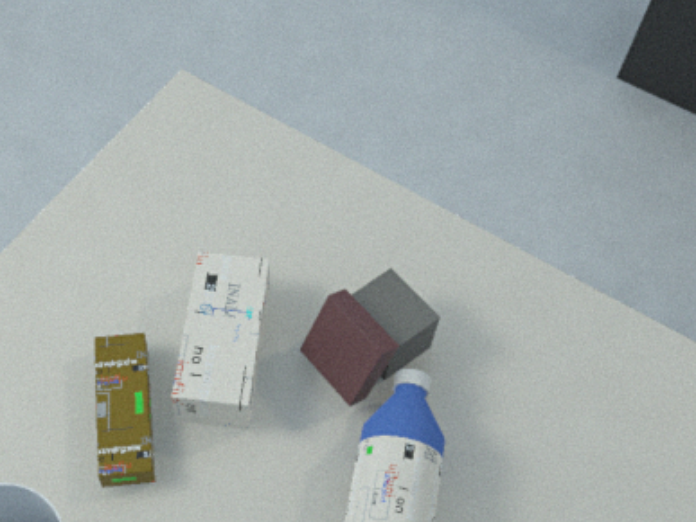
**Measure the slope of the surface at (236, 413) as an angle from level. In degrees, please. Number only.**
89

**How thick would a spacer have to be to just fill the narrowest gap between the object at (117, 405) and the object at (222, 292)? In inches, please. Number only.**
0.8

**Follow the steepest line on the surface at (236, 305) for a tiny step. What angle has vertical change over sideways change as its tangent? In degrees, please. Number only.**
0

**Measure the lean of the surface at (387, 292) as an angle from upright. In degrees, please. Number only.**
90

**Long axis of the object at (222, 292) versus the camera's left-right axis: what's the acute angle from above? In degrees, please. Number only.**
85

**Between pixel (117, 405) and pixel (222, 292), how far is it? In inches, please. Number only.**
5.2

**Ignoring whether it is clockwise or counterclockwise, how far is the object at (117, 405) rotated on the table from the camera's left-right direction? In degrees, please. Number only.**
81

